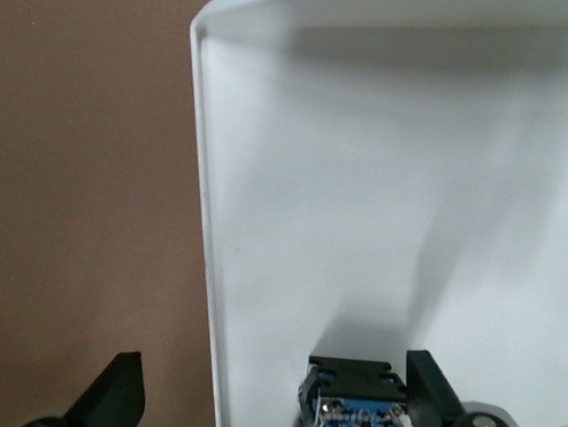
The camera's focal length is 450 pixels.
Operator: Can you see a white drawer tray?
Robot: Yes
